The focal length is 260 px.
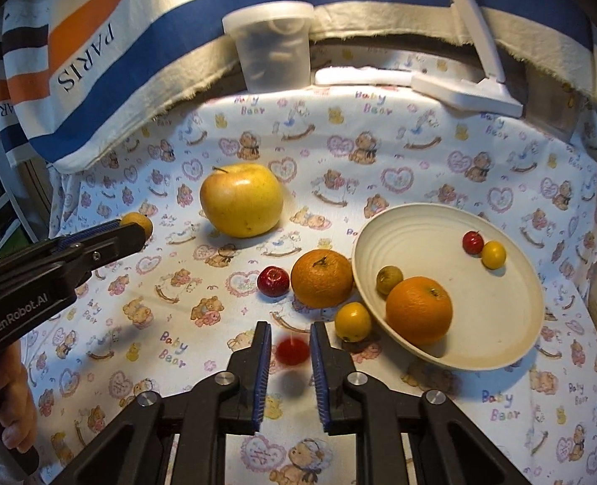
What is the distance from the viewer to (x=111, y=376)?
0.157 meters

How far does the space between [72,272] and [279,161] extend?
0.820 feet

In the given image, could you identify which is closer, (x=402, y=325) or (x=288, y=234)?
(x=402, y=325)

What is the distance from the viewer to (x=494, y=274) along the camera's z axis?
0.207 metres

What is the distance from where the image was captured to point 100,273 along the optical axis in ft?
0.865

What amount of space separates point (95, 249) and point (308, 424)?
0.537 feet

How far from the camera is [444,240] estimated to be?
0.246 metres

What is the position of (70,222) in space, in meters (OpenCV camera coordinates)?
(-0.510, -0.059, 0.408)

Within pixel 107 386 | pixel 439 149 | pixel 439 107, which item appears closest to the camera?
pixel 107 386

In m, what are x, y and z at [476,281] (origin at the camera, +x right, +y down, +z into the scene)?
(0.172, 0.034, 0.203)

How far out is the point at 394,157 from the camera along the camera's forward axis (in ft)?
0.823

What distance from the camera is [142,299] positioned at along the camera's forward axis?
0.742 ft

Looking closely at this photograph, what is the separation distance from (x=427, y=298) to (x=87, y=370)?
29.5 centimetres

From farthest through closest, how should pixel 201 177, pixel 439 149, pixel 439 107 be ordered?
pixel 201 177, pixel 439 149, pixel 439 107

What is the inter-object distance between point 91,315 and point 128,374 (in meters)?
0.104

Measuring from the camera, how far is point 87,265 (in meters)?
0.099

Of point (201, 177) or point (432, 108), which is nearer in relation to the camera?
point (432, 108)

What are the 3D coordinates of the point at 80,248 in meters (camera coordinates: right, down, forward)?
(-0.108, 0.001, 0.094)

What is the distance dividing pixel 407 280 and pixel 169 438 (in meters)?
0.166

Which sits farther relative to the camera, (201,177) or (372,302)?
(201,177)

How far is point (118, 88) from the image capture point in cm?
22.2

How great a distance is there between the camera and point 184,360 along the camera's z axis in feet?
0.569

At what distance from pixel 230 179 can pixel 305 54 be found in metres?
0.170
